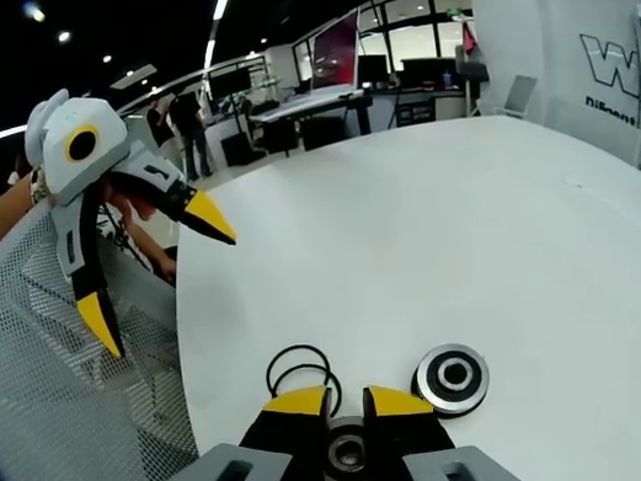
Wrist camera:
Operator: Depth reading at the point at x=233, y=338 (cm)? Return JSON.
Robot: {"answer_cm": 18.5}
Operator: Depth reading at the point at x=244, y=370 (cm)? Return JSON.
Robot: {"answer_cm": 16.0}
Operator: Depth reading at the point at x=359, y=212 (cm)? Return JSON.
Robot: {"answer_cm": 29.9}
